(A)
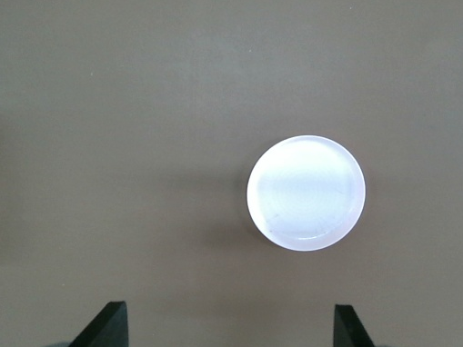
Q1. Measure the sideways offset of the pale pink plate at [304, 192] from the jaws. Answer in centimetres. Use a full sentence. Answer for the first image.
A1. The side-to-side move that centers the gripper on the pale pink plate at [304, 192] is 9.1cm right.

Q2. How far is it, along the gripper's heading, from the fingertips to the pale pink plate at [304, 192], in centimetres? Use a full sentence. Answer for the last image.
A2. Counting only the direction the gripper points, the pale pink plate at [304, 192] is ahead of the jaw tips by 39.9cm.

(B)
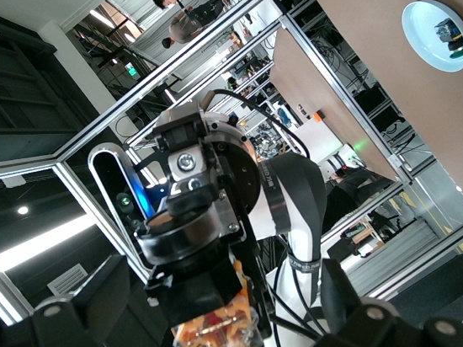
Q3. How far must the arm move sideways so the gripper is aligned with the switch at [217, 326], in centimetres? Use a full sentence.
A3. To be in line with the switch at [217, 326], the fingertips should slide 0.3cm left.

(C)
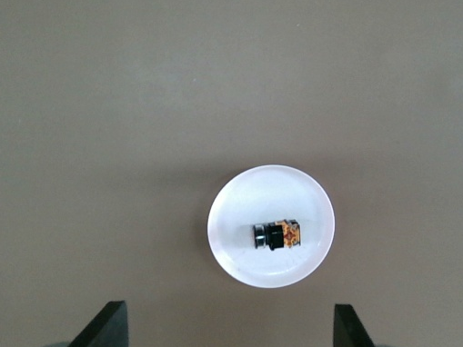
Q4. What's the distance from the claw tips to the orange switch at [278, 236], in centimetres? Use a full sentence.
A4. The separation between the fingertips and the orange switch at [278, 236] measures 33.6cm.

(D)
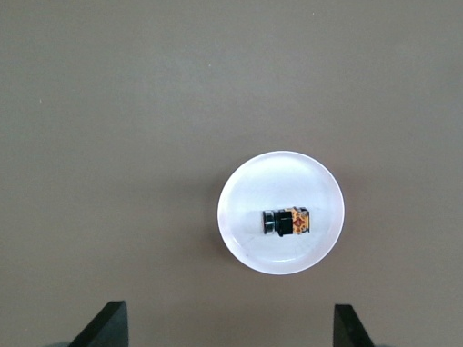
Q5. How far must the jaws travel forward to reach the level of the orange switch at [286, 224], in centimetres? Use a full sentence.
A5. Ignoring sideways offset, the orange switch at [286, 224] is ahead of the fingertips along the gripper's pointing direction by 33.3cm.

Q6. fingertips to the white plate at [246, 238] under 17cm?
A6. No.

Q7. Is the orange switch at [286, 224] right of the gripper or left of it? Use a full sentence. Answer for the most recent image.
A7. Relative to the gripper, the orange switch at [286, 224] is on the right.

